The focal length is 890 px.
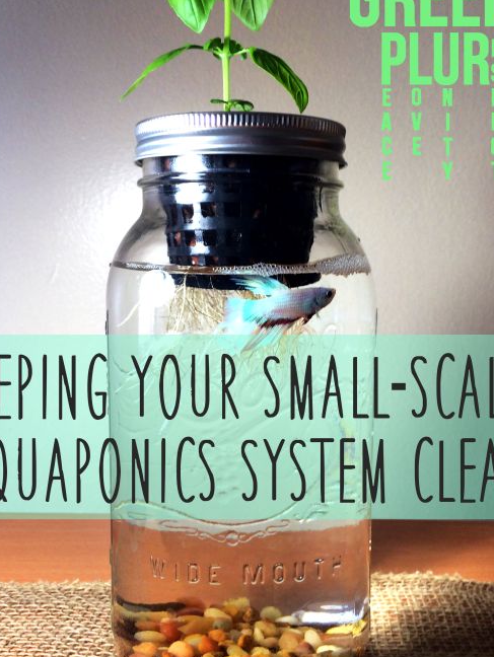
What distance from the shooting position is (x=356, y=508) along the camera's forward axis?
65cm

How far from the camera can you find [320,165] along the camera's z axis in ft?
1.79

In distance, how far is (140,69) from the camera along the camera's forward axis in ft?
2.96

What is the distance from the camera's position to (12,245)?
3.10ft

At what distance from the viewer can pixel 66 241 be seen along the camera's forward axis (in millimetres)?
944

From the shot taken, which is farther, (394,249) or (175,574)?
(394,249)

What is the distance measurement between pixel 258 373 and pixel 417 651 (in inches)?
9.4

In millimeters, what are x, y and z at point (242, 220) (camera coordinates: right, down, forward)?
(-2, -64, 522)

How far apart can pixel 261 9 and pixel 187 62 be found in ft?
0.99

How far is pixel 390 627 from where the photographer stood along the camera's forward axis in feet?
2.30

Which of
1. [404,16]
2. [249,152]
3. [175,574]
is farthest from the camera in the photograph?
[404,16]

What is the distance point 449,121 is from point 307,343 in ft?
1.24

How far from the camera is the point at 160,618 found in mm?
584

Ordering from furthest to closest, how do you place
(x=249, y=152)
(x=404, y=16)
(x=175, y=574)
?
(x=404, y=16) → (x=175, y=574) → (x=249, y=152)

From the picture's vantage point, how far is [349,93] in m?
0.90

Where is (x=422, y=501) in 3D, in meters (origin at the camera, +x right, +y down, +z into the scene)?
(0.19, 0.19, 0.97)

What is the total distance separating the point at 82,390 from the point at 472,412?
438mm

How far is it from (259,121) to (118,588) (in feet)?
1.10

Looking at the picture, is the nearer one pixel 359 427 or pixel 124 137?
pixel 359 427

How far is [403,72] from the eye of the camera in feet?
2.96

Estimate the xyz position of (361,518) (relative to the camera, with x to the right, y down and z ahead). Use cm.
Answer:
(8, 14, 65)

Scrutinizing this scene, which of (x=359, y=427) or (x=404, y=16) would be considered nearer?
(x=359, y=427)

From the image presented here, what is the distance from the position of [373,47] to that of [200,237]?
0.46m
